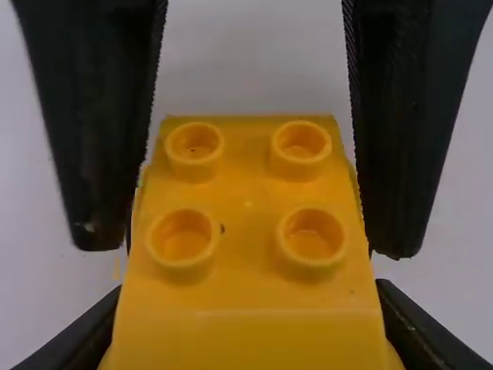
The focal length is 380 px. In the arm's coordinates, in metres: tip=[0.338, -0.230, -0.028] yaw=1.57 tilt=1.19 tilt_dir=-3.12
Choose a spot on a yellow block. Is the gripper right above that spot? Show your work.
Yellow block: pixel (249, 296)
Where the gripper would land: (252, 304)
Gap right in the image: about 0.002 m
Gap up in the image: about -0.018 m, after correcting for the viewing angle (in raw pixels, the point is above the landing spot)
Image right, in the arm's axes = (cos(yaw), sin(yaw)) = (cos(1.57), sin(1.57)) = (0.001, 1.000)
Image up, in the arm's axes = (-sin(yaw), cos(yaw)) = (-1.000, 0.001)
Move = gap right * image right + gap up * image up = 0.002 * (0.001, 1.000) + (-0.018) * (-1.000, 0.001) = (0.018, 0.002) m
Target = tip + move = (0.338, -0.230) + (0.018, 0.002) = (0.356, -0.228) m
Length of the move = sqrt(0.018^2 + 0.002^2) = 0.018 m
Lined up (within 0.02 m)? 0.018 < 0.02, so yes
